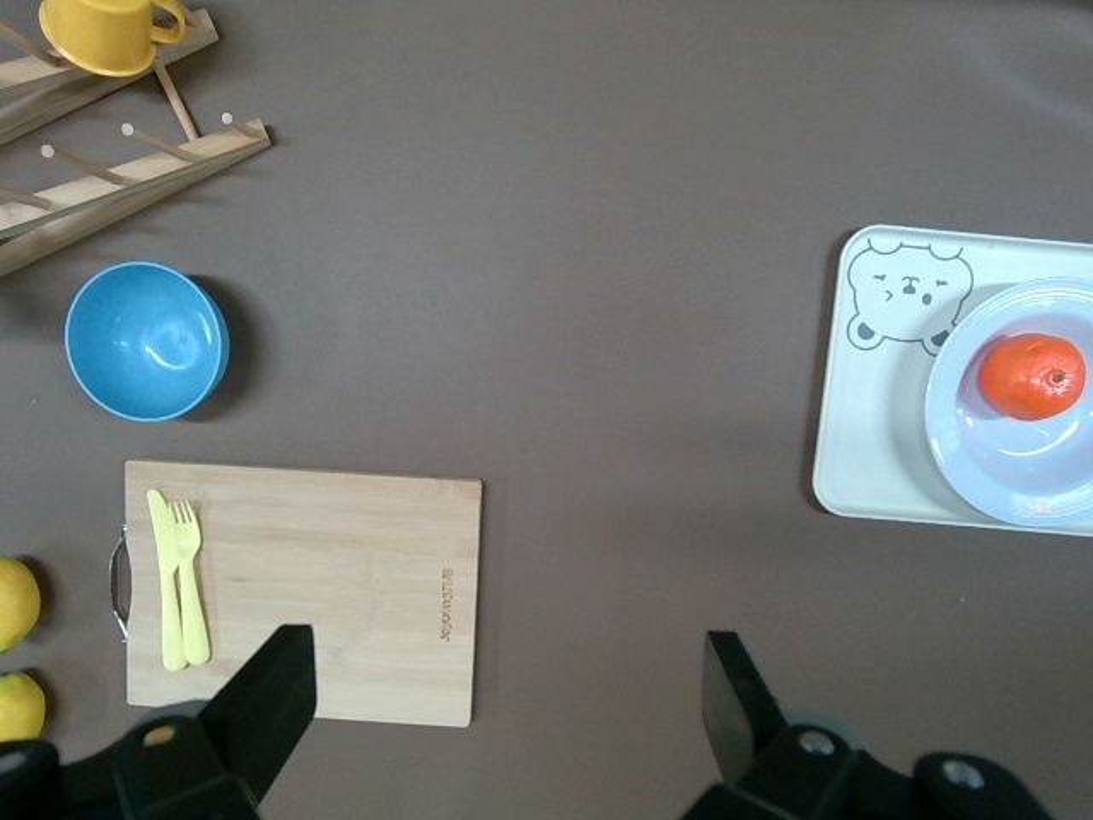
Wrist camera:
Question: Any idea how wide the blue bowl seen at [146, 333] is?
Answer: 5.2 in

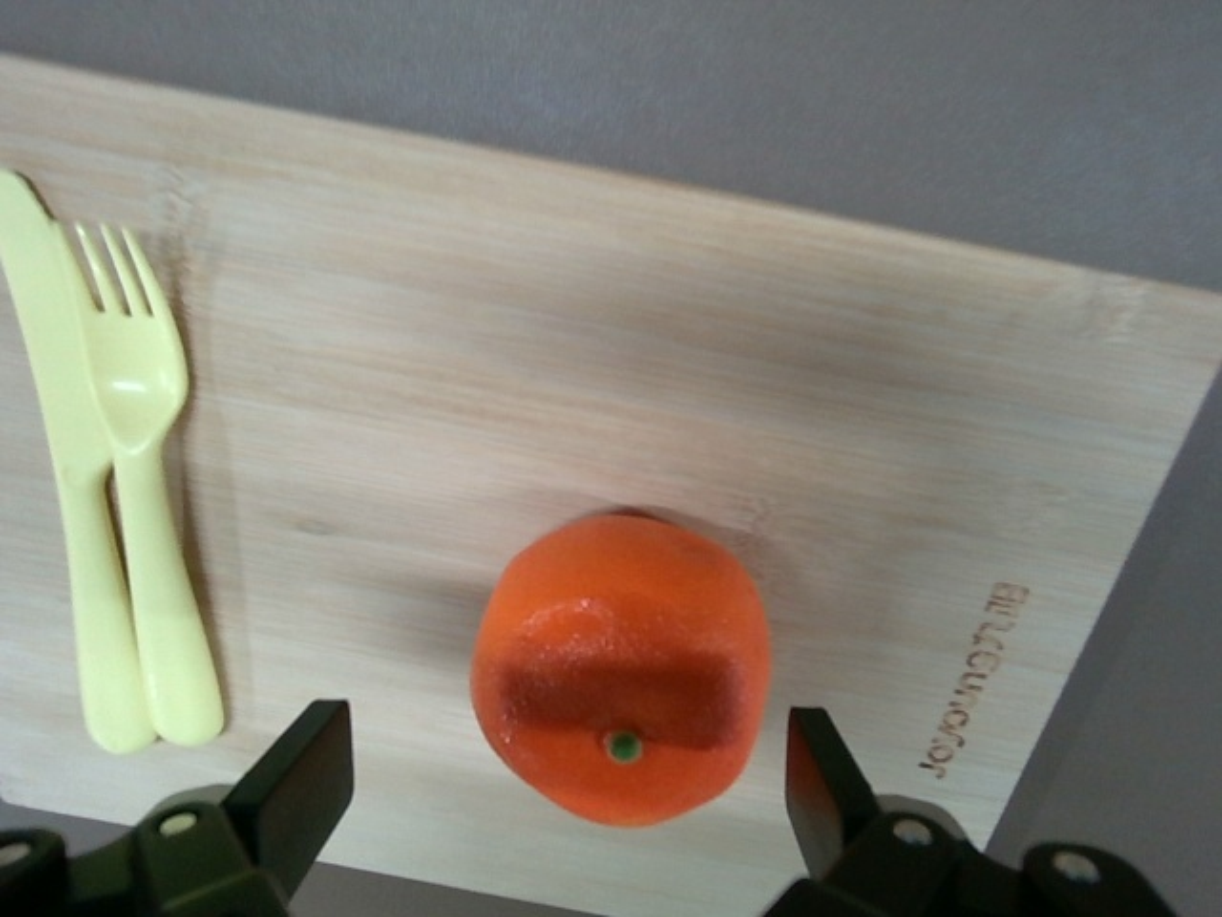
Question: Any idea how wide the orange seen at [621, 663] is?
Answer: 2.7 in

